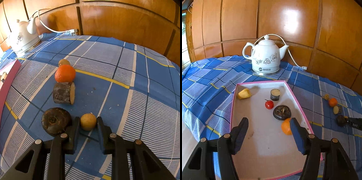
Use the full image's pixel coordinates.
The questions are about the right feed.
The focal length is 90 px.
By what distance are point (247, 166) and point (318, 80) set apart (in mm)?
506

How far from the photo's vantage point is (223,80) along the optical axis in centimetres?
35.4

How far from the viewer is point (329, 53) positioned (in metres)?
0.40

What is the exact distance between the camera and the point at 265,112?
0.791ft

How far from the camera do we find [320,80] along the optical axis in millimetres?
442

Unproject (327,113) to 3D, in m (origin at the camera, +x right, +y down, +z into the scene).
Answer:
(0.207, 0.084, 0.259)

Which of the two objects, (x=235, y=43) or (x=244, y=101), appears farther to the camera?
(x=235, y=43)

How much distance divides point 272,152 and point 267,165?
0.04m

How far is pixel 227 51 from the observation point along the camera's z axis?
65.2cm

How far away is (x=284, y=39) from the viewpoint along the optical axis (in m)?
0.46

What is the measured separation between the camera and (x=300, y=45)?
0.46 m

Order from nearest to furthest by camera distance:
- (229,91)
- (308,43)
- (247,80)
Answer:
(229,91), (247,80), (308,43)

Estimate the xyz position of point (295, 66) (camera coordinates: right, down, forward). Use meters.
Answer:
(0.155, -0.156, 0.544)

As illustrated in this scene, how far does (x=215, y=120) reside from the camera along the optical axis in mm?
198

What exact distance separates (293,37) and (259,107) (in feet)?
1.49

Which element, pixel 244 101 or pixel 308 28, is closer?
pixel 244 101

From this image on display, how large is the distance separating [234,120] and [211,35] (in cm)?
90.2

